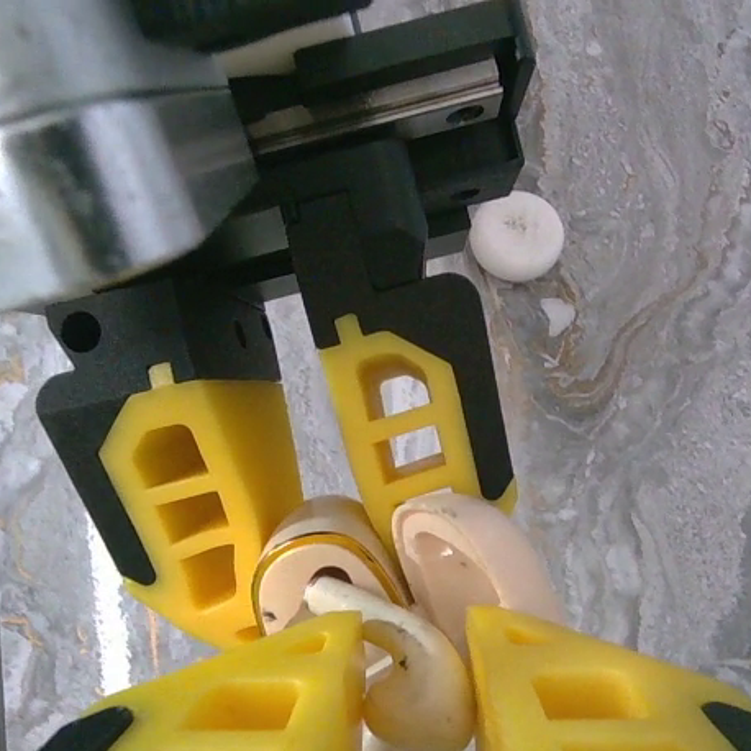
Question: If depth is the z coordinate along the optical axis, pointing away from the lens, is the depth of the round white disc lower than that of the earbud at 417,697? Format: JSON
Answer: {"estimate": "no"}

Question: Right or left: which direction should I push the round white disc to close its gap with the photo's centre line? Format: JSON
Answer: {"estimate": "left"}

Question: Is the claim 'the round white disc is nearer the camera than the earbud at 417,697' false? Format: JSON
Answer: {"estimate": "yes"}

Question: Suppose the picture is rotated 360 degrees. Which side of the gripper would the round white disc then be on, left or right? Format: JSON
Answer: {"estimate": "right"}

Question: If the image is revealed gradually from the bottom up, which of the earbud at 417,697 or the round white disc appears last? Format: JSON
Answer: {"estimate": "the round white disc"}

